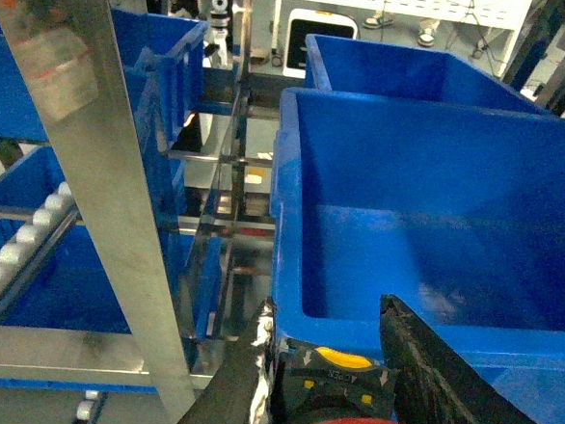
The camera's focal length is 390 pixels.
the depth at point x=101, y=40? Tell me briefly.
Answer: 14 centimeters or so.
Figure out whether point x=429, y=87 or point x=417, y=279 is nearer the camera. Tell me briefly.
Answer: Point x=417, y=279 is the nearer one.
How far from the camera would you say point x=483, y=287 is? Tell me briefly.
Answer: Around 48 centimeters.
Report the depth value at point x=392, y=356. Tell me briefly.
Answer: The camera is 8 centimeters from point x=392, y=356.
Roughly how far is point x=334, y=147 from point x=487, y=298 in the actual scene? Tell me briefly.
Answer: roughly 27 centimeters
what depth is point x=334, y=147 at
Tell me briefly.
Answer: It's about 52 centimeters away.
